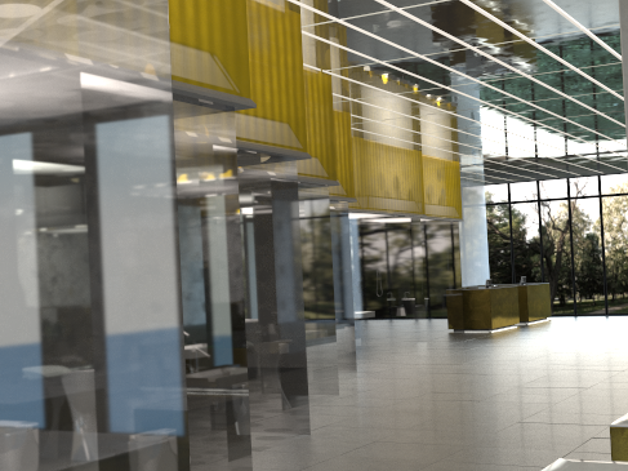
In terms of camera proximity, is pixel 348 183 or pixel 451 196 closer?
pixel 348 183

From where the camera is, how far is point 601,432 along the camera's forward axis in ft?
50.9

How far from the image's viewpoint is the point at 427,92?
23903mm

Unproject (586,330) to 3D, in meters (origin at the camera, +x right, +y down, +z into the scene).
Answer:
(8.67, 3.18, 39.14)

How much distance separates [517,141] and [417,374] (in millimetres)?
12124

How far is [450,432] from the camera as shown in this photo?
15.7 m

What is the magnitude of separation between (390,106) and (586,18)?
7979mm

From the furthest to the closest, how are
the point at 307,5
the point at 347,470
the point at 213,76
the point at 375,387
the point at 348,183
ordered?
the point at 348,183 > the point at 375,387 > the point at 307,5 > the point at 347,470 > the point at 213,76

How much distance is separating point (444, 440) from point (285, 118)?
4.73 m

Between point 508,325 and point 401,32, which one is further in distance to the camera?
point 508,325

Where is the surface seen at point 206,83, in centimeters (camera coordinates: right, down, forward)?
(-96, -137, 995)

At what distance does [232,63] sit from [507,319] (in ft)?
108

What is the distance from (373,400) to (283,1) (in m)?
7.73

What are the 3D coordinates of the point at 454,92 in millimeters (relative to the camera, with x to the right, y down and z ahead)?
(2804, -2968, 24189)

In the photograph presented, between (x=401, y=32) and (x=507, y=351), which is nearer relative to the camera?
(x=401, y=32)

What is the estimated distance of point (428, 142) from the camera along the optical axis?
33339 mm

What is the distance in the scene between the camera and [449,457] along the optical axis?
1366 centimetres

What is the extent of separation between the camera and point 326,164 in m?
20.6

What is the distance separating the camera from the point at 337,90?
22.8m

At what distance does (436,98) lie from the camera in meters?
24.9

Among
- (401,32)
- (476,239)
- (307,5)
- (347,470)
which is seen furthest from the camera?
(476,239)

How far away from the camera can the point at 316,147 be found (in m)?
20.2

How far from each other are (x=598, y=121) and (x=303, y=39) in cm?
1541
